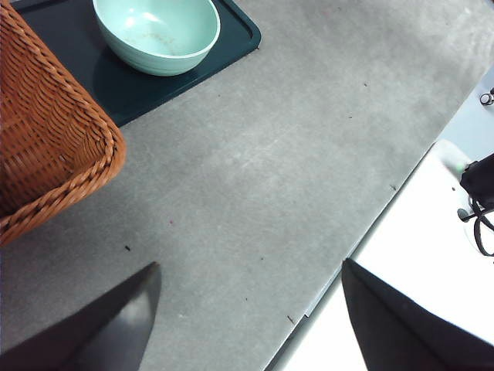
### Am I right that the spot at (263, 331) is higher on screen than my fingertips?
Nope

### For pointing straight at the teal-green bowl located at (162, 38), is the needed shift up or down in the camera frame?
Up

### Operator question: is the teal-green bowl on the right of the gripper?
Nope

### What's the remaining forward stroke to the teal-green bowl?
0.328 m

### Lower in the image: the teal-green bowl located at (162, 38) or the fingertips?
The fingertips

